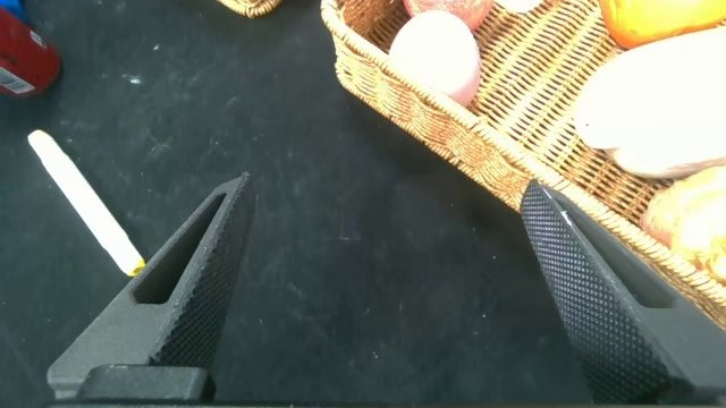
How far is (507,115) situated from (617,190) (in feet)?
0.30

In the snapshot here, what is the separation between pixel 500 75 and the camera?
0.28 metres

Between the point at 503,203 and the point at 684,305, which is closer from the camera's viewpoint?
the point at 684,305

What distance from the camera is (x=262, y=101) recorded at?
0.30m

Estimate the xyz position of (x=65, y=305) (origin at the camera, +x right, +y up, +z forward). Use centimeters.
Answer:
(-22.0, -7.2, 27.1)

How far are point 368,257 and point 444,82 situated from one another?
0.13 m

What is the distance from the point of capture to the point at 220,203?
0.355 ft

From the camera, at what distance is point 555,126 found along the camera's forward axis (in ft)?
0.89

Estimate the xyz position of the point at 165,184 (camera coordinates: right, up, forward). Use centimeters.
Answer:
(-15.4, 1.9, 28.9)

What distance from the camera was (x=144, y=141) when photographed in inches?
11.85

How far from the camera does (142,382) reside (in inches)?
2.43

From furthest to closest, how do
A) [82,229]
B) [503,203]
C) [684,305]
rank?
[82,229] > [503,203] > [684,305]

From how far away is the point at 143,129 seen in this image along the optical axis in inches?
11.96

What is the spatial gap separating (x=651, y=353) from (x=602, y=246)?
3.3 centimetres

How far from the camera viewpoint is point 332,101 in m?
0.29

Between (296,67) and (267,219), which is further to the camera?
(296,67)

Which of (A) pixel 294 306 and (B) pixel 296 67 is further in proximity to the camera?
(B) pixel 296 67

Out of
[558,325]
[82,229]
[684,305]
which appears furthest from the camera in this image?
[82,229]

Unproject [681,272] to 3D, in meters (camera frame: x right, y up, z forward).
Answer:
(0.157, -0.032, 0.179)

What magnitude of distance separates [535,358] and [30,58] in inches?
17.52

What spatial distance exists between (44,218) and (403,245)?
0.28m

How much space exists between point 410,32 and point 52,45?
328 millimetres

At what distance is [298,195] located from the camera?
277 mm
